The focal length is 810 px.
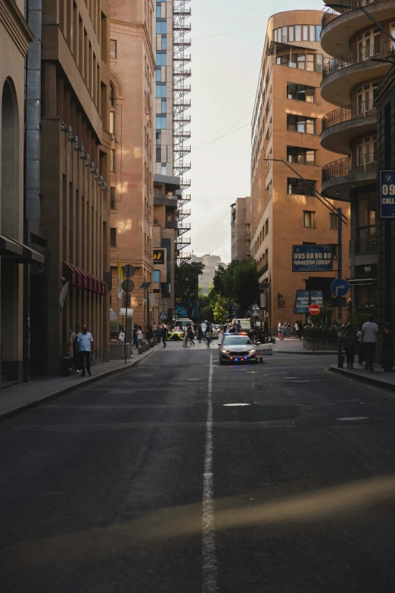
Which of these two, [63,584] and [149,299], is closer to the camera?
[63,584]

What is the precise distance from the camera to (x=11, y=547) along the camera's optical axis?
6012mm

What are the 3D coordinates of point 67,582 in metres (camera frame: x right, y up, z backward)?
(-0.82, -1.81, -5.12)

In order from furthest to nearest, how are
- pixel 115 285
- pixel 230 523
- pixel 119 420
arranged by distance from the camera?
1. pixel 115 285
2. pixel 119 420
3. pixel 230 523

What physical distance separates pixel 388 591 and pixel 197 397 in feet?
48.1

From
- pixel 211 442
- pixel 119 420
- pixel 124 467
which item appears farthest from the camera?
pixel 119 420

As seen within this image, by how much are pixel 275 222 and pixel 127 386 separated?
57.9 m

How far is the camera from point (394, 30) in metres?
42.6

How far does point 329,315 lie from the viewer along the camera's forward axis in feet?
175

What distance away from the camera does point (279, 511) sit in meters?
7.04

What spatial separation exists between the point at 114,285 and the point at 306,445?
192 ft

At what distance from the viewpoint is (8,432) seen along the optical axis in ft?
43.2

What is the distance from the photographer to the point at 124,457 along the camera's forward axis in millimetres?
10250

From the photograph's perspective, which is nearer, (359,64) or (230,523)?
(230,523)

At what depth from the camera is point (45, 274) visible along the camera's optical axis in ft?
90.8

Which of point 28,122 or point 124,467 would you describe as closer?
point 124,467

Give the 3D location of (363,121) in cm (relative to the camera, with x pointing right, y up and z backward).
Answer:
(900, 947, -4366)

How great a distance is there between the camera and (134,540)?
20.1 ft

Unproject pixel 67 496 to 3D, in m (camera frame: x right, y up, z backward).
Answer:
(-1.27, -1.95, -7.89)

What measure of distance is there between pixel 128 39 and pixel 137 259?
19968 mm

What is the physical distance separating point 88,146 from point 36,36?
10.8 meters

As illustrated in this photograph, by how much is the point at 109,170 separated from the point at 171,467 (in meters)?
36.8

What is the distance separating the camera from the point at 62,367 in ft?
89.8
